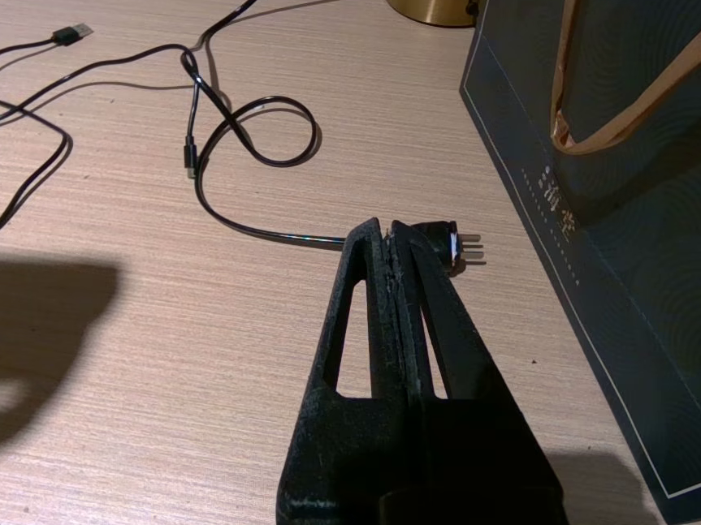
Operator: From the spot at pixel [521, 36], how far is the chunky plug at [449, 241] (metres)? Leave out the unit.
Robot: 0.134
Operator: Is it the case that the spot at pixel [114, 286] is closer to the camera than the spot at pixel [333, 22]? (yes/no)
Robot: yes
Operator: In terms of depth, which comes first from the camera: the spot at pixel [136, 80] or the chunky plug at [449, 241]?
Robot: chunky plug at [449, 241]
